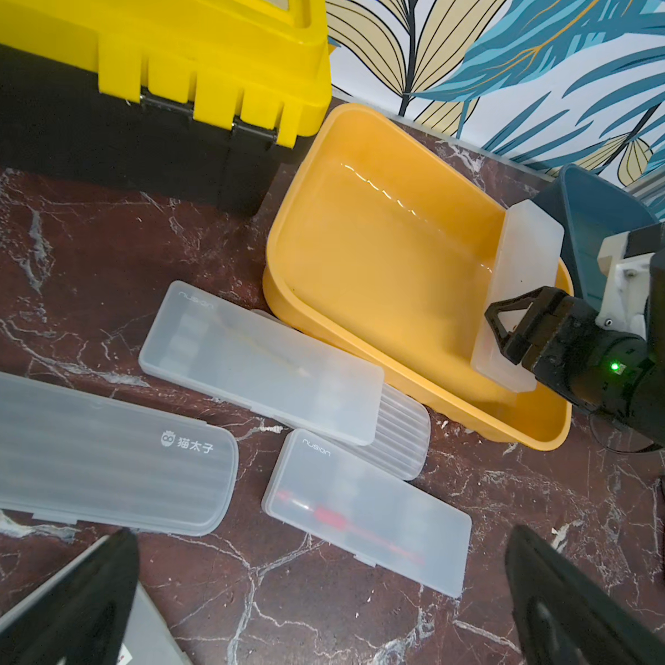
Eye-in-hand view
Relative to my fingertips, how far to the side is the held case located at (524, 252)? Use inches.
Estimate: 8.8 in to the right.
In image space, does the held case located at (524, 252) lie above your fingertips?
Yes.
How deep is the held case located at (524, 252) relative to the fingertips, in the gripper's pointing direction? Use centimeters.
It's 33.9 cm.
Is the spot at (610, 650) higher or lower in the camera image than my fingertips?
In the camera image, the spot at (610, 650) appears lower than the fingertips.
